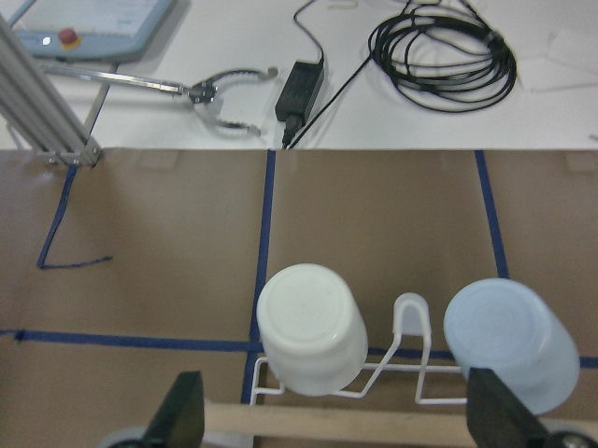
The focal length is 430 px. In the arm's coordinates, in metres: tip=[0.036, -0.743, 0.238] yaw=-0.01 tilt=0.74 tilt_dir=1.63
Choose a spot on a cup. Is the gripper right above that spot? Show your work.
Cup: at (310, 322)
Spot straight below the gripper: (335, 416)
Gap right in the picture ≈ -0.012 m
Gap up in the picture ≈ 0.053 m
Picture right, in the arm's axes = (cos(yaw), sin(yaw)) = (cos(-0.01), sin(-0.01)) = (1.000, -0.010)
Picture up, in the arm's axes = (-sin(yaw), cos(yaw)) = (0.010, 1.000)
Move = gap right · picture right + gap up · picture up = -0.012 · (1.000, -0.010) + 0.053 · (0.010, 1.000) = (-0.011, 0.053) m
Goal = tip + move = (0.036, -0.743) + (-0.011, 0.053) = (0.025, -0.690) m
Length of the move = √((-0.011)² + 0.053²) = 0.054 m
Lined up (within 0.02 m)? 0.054 ≥ 0.02, so no
